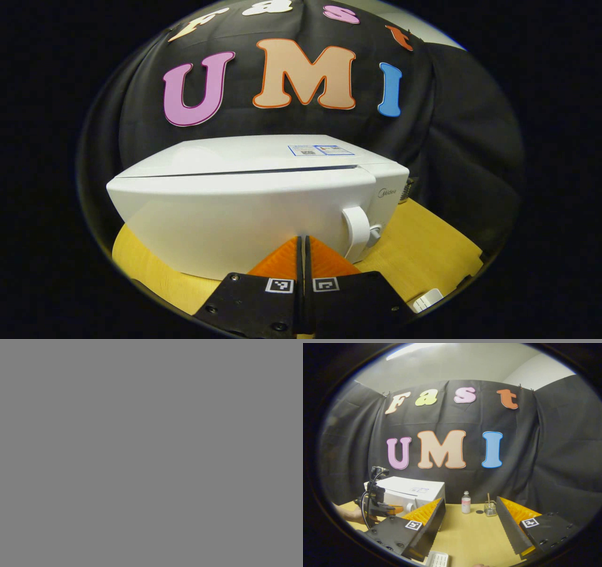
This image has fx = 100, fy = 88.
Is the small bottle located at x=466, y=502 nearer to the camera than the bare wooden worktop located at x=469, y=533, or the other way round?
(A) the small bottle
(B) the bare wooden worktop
B
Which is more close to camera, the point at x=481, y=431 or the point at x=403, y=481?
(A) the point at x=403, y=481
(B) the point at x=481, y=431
A
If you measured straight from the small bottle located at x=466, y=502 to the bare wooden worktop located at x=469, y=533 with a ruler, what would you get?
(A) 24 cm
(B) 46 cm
A
